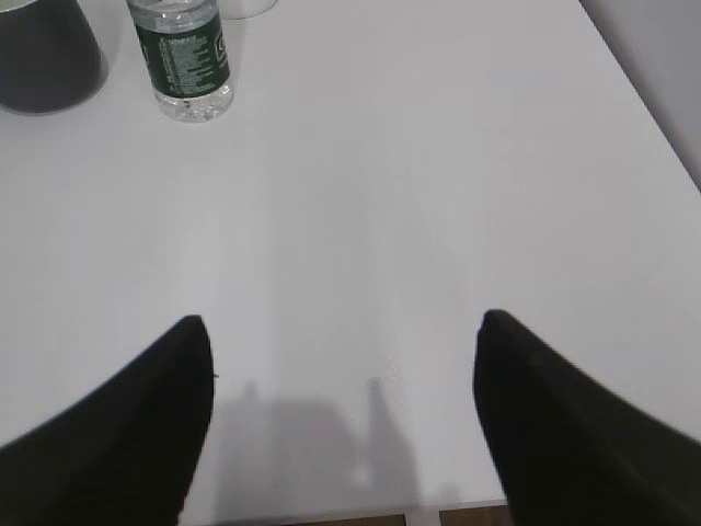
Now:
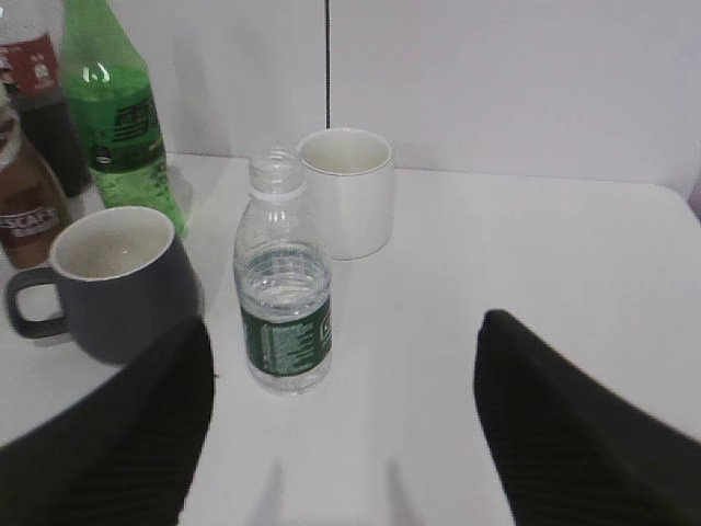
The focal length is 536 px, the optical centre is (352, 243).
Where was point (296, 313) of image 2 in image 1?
[189, 24]
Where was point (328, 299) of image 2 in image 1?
[217, 16]
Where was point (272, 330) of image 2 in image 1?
[169, 43]
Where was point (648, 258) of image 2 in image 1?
out of view
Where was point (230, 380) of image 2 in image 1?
[143, 115]
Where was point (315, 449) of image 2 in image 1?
[227, 154]
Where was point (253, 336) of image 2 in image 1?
[153, 57]
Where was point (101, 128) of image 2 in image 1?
out of view
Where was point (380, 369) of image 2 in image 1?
[278, 96]
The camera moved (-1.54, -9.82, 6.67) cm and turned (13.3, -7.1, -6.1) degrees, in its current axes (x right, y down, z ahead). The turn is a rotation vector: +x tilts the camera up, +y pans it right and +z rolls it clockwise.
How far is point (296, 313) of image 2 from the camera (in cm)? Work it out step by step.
Match in image 1: (189, 24)
Lens distortion: small
Without the rotation = (189, 24) rotated by (-13.3, 7.1, 6.1) degrees = (283, 151)
Shift in y = 151 - 313 = -162 px
Pixels from centre = 151 - 243 = -92 px
Depth = (focal length * move down - pixels from centre * move ahead) / shift = (536 * (-9.82) - (-92) * 6.67) / (-162) = (-5263.52 - (-613.64)) / (-162) = -4649.88 / (-162) = 28.7 cm
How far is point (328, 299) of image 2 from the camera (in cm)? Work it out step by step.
Match in image 1: (217, 16)
Lens distortion: small
Without the rotation = (217, 16) rotated by (-13.3, 7.1, 6.1) degrees = (309, 146)
Shift in y = 146 - 299 = -153 px
Pixels from centre = 146 - 243 = -97 px
Depth = (focal length * move down - pixels from centre * move ahead) / shift = (536 * (-9.82) - (-97) * 6.67) / (-153) = (-5263.52 - (-646.99)) / (-153) = -4616.53 / (-153) = 30.2 cm
